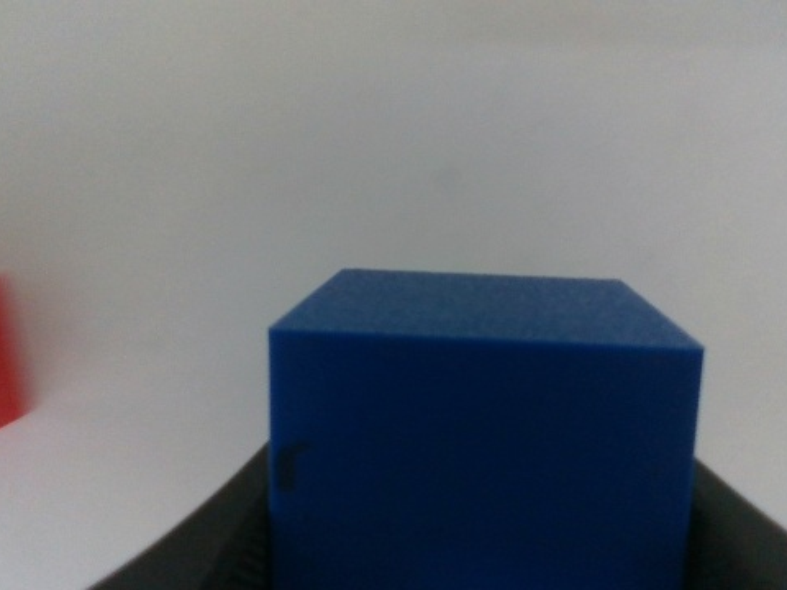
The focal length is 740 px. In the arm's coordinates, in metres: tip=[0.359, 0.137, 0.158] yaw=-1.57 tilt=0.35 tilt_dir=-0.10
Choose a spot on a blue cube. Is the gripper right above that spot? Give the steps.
Blue cube: at (476, 443)
Where the gripper would land: (462, 498)
Error right in the image: about 0.000 m
Error up in the image: about 0.013 m
Image right, in the arm's axes = (cos(yaw), sin(yaw)) = (cos(-1.57), sin(-1.57)) = (0.001, -1.000)
Image up, in the arm's axes = (-sin(yaw), cos(yaw)) = (1.000, 0.001)
Move = error right * image right + error up * image up = 0.000 * (0.001, -1.000) + 0.013 * (1.000, 0.001) = (0.013, 0.000) m
Target = tip + move = (0.359, 0.137) + (0.013, 0.000) = (0.372, 0.137) m
Distance to move = sqrt(0.013^2 + 0.000^2) = 0.013 m
Lined up (within 0.02 m)? 0.013 < 0.02, so yes
